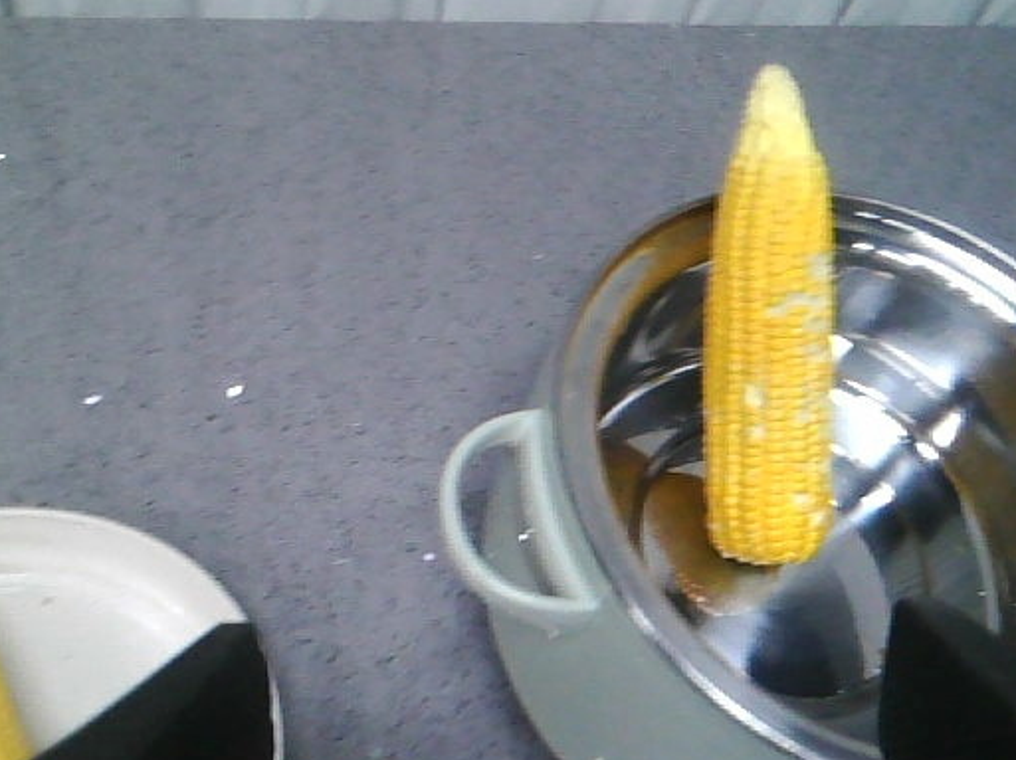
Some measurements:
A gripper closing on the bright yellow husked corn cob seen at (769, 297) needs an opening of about 4.7 centimetres.
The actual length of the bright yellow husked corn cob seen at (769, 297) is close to 18.2 centimetres.
